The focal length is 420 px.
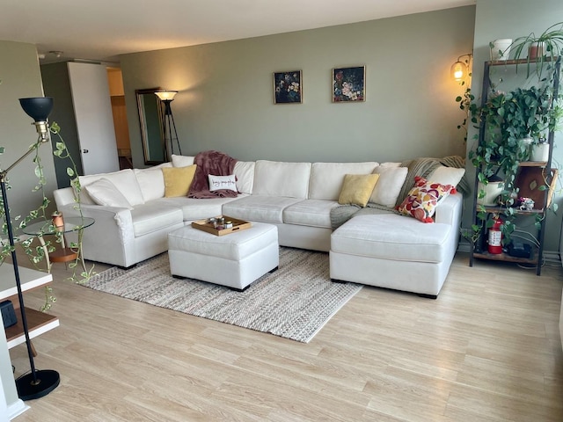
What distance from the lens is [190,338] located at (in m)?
2.60

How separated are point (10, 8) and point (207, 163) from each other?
2403mm

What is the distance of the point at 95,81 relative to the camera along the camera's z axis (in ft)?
21.4

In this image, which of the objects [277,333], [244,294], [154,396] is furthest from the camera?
[244,294]

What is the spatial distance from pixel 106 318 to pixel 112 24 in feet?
9.66

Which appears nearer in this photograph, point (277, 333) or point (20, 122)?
point (277, 333)

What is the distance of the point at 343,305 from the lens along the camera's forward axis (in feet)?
9.73

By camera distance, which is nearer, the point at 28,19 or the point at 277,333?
the point at 277,333

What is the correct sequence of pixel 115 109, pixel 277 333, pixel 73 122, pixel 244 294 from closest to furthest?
pixel 277 333, pixel 244 294, pixel 73 122, pixel 115 109

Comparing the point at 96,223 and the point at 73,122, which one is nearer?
the point at 96,223

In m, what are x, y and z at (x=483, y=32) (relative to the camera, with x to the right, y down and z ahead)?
(1.75, -1.55, 3.61)

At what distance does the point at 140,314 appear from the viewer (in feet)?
9.70

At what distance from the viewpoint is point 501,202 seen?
348 cm

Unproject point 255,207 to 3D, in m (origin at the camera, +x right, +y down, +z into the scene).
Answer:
(-0.27, -0.03, 4.32)

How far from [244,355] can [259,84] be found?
147 inches

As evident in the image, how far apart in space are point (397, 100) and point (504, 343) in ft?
9.25

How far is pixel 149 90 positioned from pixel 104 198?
2.70 metres

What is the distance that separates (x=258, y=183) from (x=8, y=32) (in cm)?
311

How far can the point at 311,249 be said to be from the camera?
4121mm

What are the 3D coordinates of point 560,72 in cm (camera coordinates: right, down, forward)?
(225, -111, 334)

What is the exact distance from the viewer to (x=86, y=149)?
20.9ft

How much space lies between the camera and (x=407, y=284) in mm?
3049

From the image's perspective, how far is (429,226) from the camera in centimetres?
320
